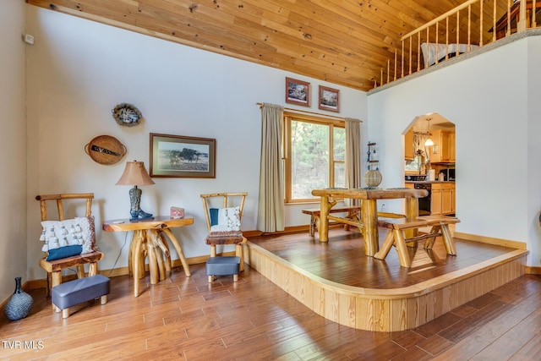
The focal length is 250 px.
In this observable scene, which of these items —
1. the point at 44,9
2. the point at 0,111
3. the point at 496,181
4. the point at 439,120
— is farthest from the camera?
the point at 439,120

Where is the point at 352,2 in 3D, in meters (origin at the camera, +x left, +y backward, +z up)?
(-1.22, -3.65, 2.65)

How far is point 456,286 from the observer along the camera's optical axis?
2.25m

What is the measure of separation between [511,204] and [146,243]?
4.63 m

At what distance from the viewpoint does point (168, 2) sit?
3.00 metres

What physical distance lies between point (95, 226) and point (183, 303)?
145 centimetres

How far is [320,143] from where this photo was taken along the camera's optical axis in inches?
188

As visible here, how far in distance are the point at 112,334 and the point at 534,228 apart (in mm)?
4720

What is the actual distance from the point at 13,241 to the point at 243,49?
358 centimetres

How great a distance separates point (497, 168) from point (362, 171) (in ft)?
7.04

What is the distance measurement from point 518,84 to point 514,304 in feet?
8.91

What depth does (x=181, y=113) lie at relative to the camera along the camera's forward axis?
3.39 m

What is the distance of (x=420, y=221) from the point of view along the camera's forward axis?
2.67m

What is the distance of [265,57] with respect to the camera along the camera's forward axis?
3.95 metres

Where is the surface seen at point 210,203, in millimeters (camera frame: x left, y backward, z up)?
(879, -3578, -332)

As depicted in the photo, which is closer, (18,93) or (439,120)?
(18,93)

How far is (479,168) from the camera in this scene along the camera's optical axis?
140 inches

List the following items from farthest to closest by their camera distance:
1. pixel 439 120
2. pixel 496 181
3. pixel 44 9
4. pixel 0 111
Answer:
pixel 439 120, pixel 496 181, pixel 44 9, pixel 0 111

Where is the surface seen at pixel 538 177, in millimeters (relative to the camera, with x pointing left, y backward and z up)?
(-3354, -3086, 42)

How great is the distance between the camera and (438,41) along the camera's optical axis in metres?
4.67

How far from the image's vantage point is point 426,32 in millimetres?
4461

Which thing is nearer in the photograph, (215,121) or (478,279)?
(478,279)
